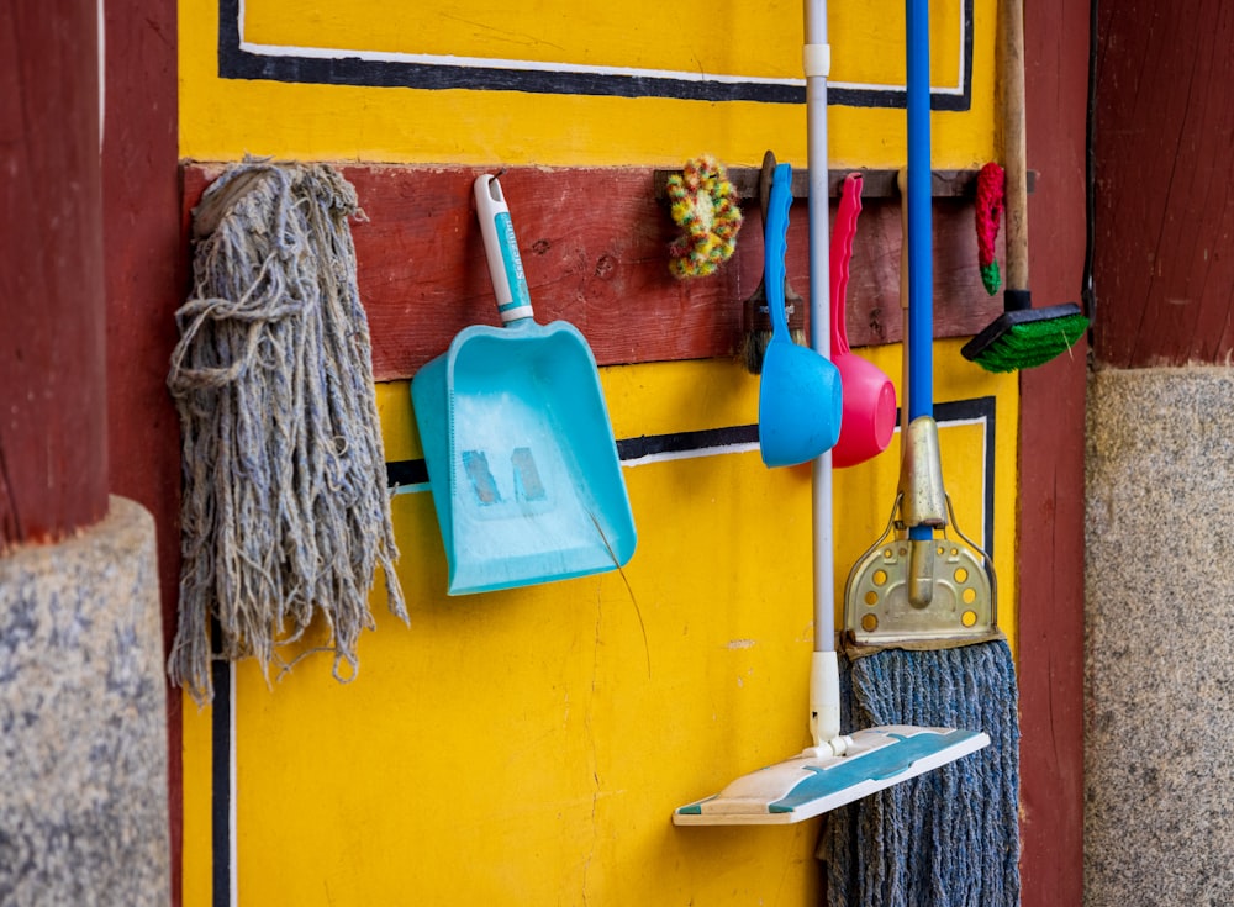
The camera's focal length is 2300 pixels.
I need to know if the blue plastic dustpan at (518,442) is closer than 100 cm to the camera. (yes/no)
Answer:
no
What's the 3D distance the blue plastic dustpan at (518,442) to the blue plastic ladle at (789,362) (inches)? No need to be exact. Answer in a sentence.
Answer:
Measured point to point, the blue plastic dustpan at (518,442) and the blue plastic ladle at (789,362) are 11 in apart.
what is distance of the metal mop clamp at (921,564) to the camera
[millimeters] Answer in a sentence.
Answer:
The depth of the metal mop clamp at (921,564) is 2304 mm.
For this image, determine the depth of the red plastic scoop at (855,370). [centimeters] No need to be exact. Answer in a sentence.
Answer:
In camera coordinates, the red plastic scoop at (855,370) has a depth of 222 cm.
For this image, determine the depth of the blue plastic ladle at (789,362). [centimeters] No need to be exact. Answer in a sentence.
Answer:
Along the camera's viewing axis, the blue plastic ladle at (789,362) is 210 cm out.
